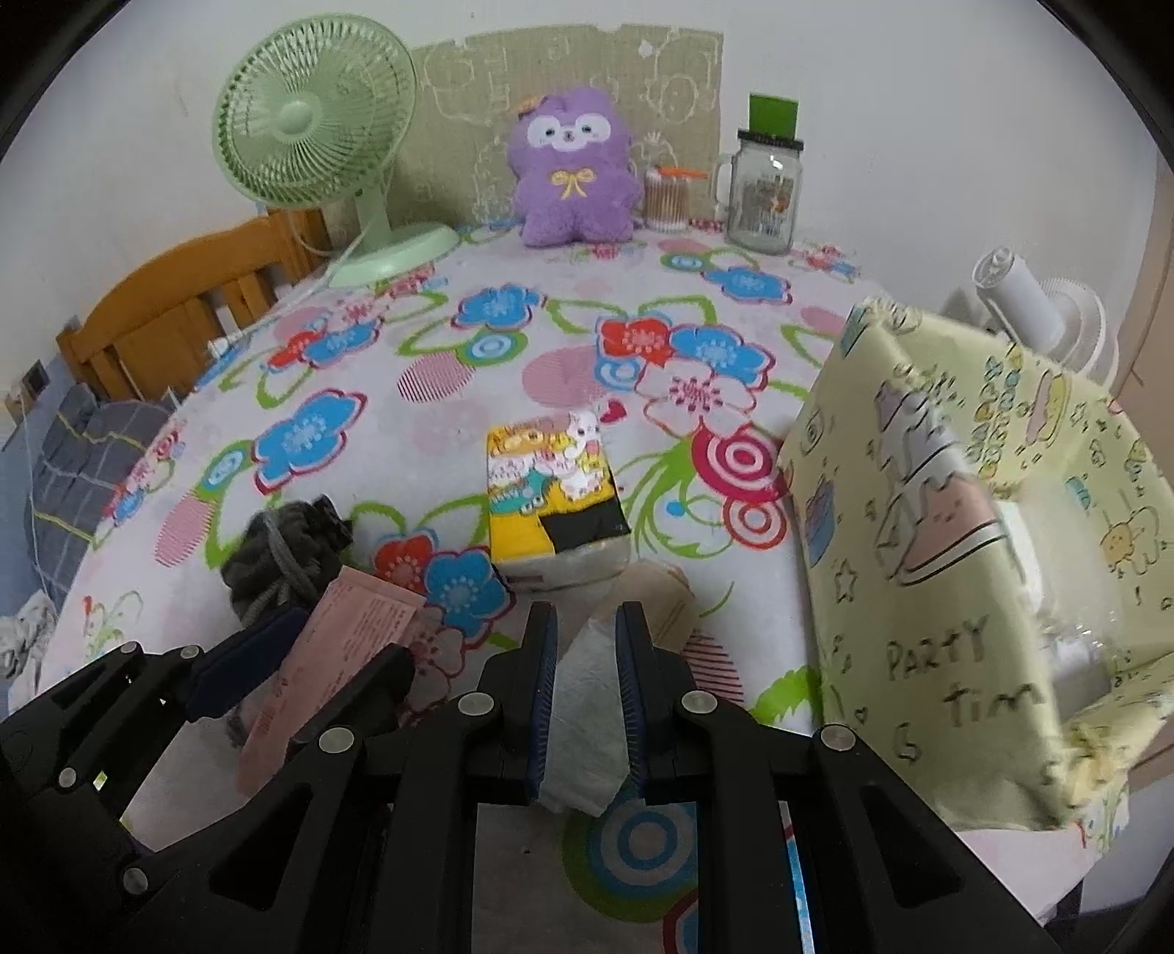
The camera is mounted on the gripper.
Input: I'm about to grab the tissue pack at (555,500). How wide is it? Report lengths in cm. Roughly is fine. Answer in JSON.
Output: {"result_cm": 5}
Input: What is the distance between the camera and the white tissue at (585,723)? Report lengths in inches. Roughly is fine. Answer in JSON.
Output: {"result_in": 5}
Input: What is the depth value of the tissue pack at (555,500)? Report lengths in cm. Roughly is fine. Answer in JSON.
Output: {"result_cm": 17}
